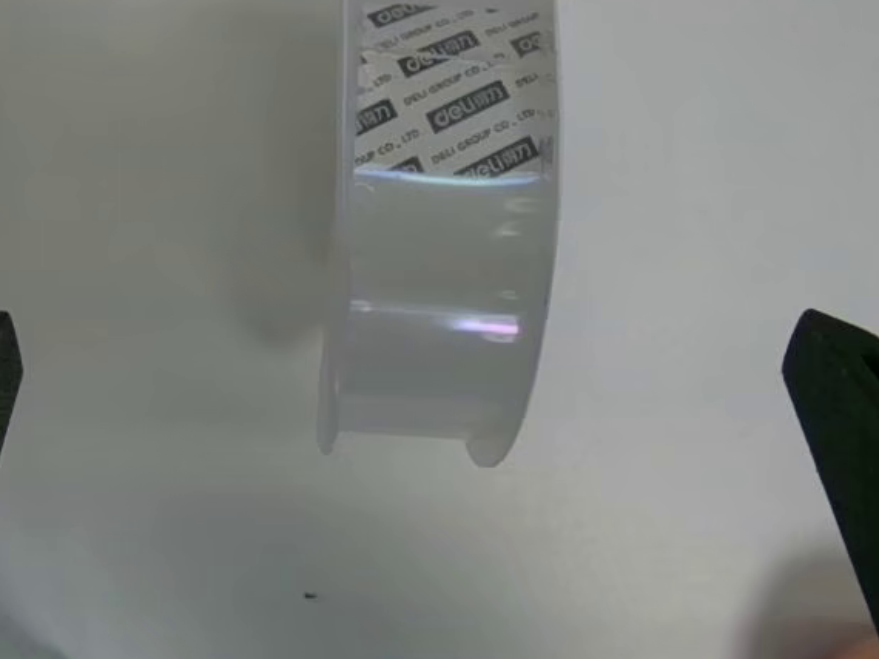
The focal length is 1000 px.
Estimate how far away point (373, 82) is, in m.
0.156
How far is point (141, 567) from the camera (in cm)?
26.8
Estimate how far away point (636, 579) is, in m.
0.269
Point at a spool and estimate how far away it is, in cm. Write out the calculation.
Location: (444, 196)
Edges: (334, 184), (559, 197)
Size in the image = sqrt((559 - 334)**2 + (197 - 184)**2) = 225 px
True size ~ 3.5 cm
Depth = focal length * true size / size in the image = 1000 * 3.5 / 225 = 15.6 cm
